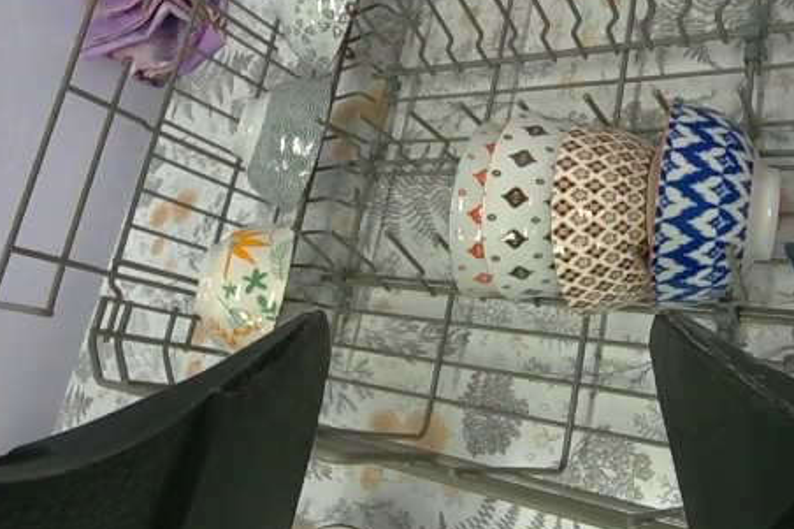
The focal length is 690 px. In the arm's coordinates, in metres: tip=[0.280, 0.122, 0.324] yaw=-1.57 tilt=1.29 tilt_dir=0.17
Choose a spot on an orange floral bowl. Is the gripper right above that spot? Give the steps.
Orange floral bowl: at (243, 273)
Spot straight below the gripper: (763, 422)
Gap right in the picture ≈ -0.326 m
Gap up in the picture ≈ 0.109 m
Picture right, in the arm's axes = (cos(yaw), sin(yaw)) = (cos(-1.57), sin(-1.57)) = (0.001, -1.000)
Picture up, in the arm's axes = (-sin(yaw), cos(yaw)) = (1.000, 0.001)
Move = gap right × picture right + gap up × picture up = -0.326 × (0.001, -1.000) + 0.109 × (1.000, 0.001) = (0.109, 0.326) m
New position = tip + move = (0.280, 0.122) + (0.109, 0.326) = (0.389, 0.448) m
Distance to move = √(0.109² + 0.326²) = 0.344 m
Lined up (within 0.02 m)? 0.344 ≥ 0.02, so no
